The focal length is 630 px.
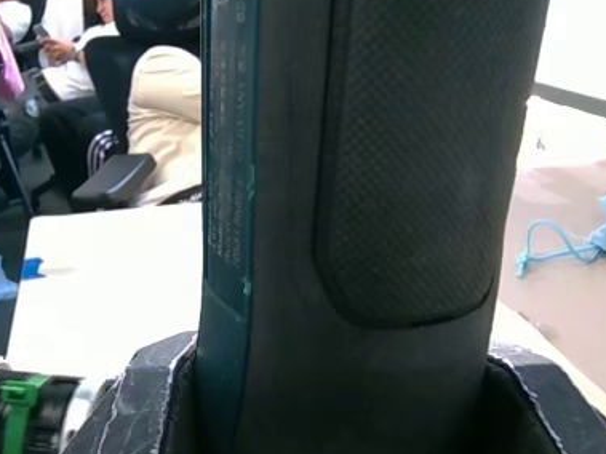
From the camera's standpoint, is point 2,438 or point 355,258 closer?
point 355,258

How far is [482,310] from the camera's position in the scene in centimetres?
6.9

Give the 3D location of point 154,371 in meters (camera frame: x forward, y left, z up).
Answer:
(0.072, 0.017, -0.017)

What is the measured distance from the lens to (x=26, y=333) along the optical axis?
47.5cm

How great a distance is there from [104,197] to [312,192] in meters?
0.977

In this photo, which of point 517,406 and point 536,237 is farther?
point 536,237

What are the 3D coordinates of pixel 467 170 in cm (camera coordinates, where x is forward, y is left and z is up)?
(6.2, -1.6, 0.5)

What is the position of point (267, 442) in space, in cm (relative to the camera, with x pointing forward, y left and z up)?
(7.0, 0.4, -2.4)

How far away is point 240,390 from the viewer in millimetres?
70

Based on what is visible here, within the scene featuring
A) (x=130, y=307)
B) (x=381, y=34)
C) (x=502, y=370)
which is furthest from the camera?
(x=130, y=307)

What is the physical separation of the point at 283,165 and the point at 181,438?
1.25 inches

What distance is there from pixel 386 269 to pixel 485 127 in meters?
0.016

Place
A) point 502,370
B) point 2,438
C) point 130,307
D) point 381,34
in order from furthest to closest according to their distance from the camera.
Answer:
1. point 130,307
2. point 2,438
3. point 502,370
4. point 381,34

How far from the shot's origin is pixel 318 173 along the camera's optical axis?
60 mm

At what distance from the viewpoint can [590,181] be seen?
32.67 inches

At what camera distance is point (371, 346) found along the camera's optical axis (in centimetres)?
6.4

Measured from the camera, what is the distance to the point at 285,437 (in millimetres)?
69

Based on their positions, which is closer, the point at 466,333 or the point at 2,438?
the point at 466,333

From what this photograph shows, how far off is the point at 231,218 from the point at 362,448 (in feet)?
0.096

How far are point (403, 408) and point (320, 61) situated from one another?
37 millimetres

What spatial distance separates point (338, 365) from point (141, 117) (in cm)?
119.0

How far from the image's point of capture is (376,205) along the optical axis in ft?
0.198

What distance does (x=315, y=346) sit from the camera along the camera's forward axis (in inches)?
2.54
